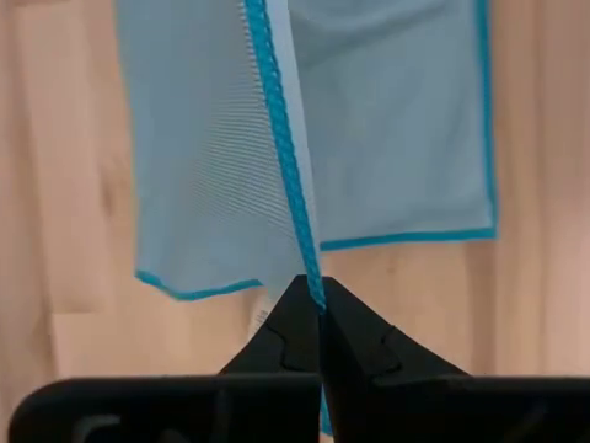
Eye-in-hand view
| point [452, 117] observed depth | 0.22 m |
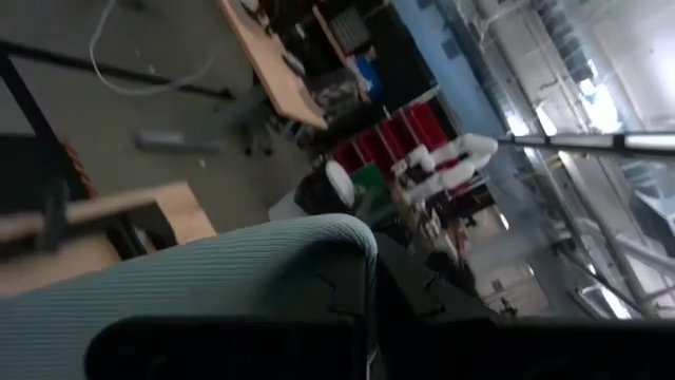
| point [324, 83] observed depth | 2.74 m |
